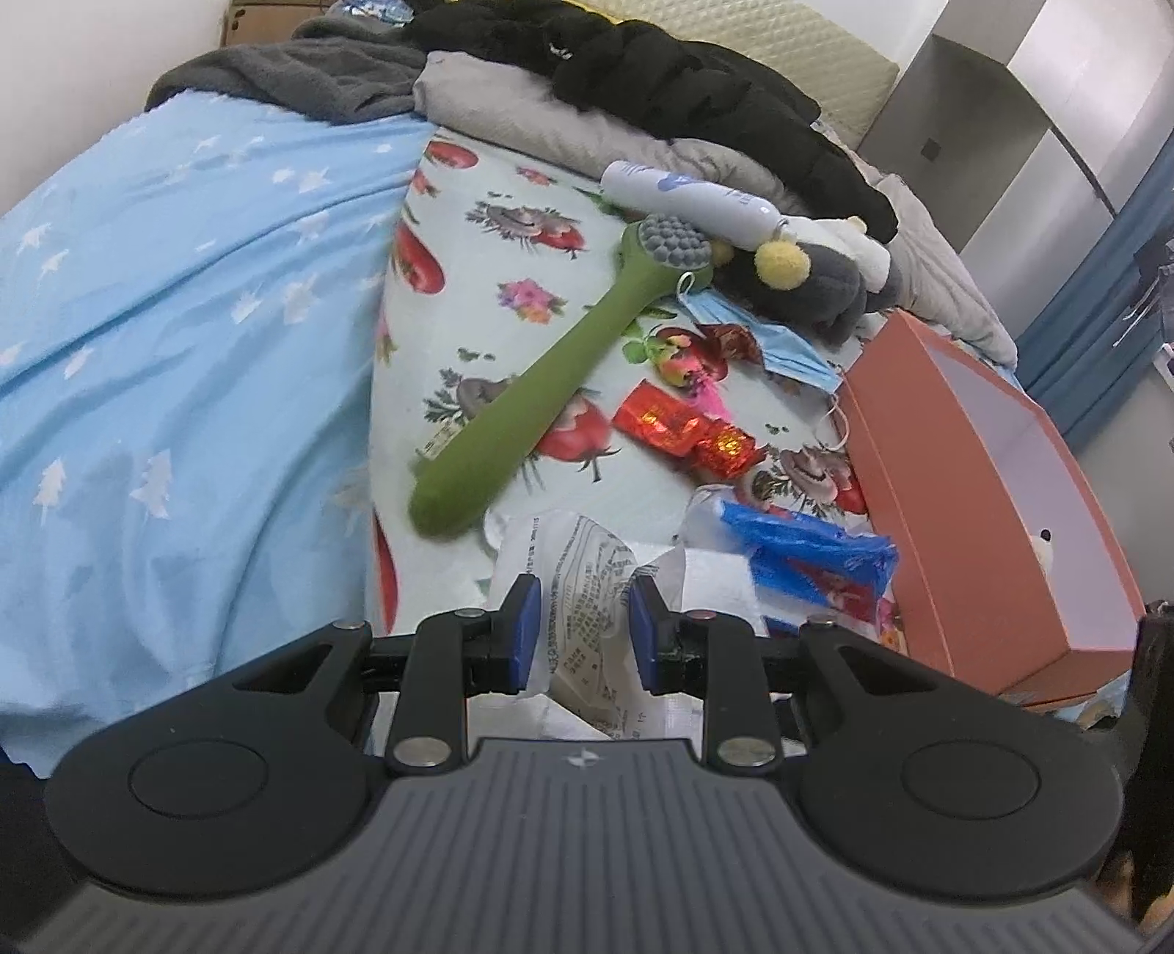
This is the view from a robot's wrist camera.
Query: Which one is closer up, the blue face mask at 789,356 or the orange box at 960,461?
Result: the orange box
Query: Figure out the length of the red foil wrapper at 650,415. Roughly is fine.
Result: about 10 cm
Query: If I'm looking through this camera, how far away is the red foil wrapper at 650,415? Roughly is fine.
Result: about 37 cm
